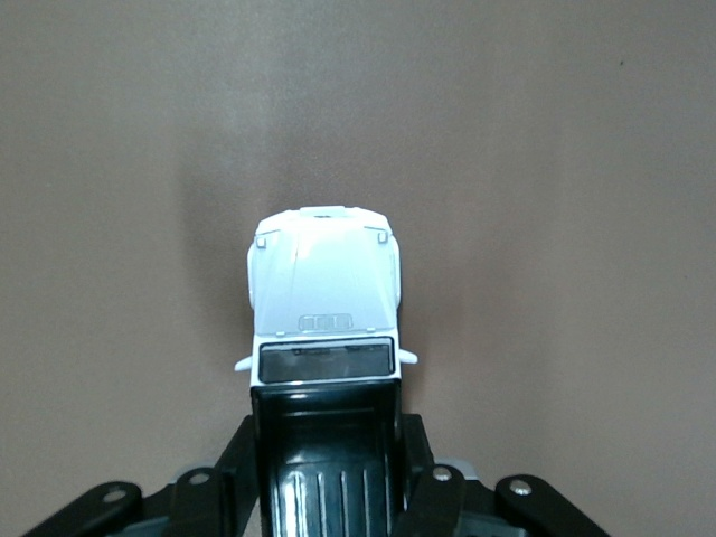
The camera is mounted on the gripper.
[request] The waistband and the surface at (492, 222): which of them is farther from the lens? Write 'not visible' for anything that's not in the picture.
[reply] not visible
[request] Distance of the surface at (570, 470) from the lens (inches)? Leave out the unit.
[reply] 7.2
[request] Checking: how far is the white jeep toy from my camera right now (inches)? Leave out the unit. Write 'not visible' for anything that's not in the picture.
[reply] 5.4
[request] How far does the camera sit from the surface at (576, 470) (inches)? Leave out the unit.
[reply] 7.2
